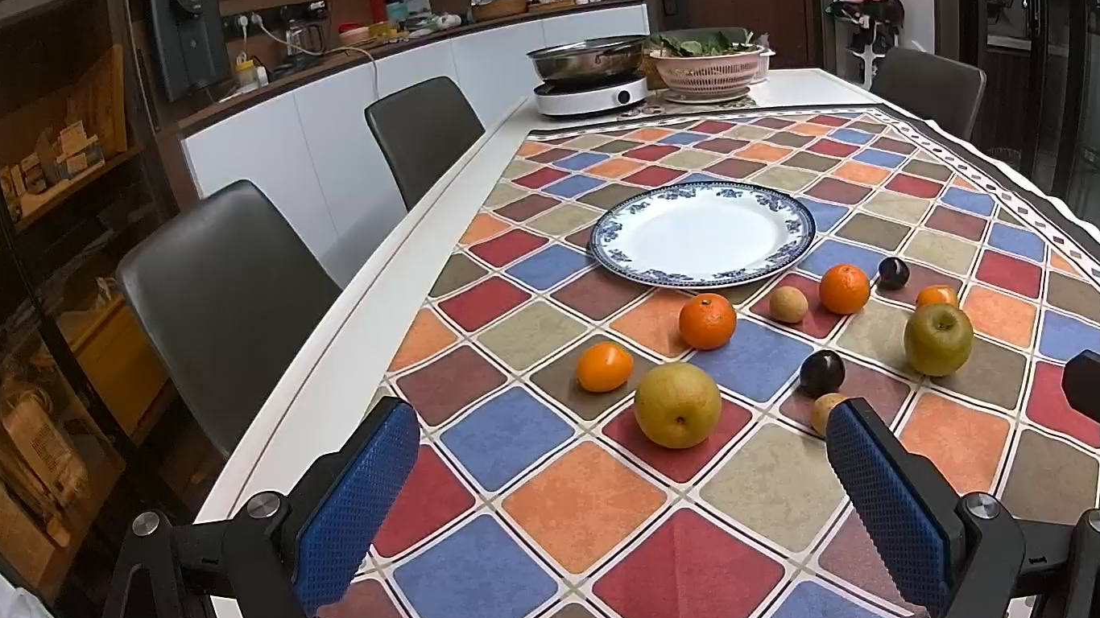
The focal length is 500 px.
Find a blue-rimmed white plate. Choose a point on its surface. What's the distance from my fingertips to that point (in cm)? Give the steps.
Where the fingertips would meet: pixel (622, 390), depth: about 13.1 cm
Blue-rimmed white plate: pixel (710, 232), depth: about 48.9 cm
Forward = object depth - fingertip depth = 48.9 - 13.1 = 35.8 cm
Right of the fingertips: about 8.8 cm
Down from the fingertips: about -6.4 cm
Straight-line distance = sqrt(forward^2 + right^2 + down^2) = sqrt(35.8^2 + 8.8^2 + (-6.4)^2) = 37.4 cm
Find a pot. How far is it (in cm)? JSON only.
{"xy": [594, 61], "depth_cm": 93.3}
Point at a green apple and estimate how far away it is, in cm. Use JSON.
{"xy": [939, 330], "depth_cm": 26.1}
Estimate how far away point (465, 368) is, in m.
0.35
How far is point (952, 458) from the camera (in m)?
0.22
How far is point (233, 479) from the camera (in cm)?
25.8
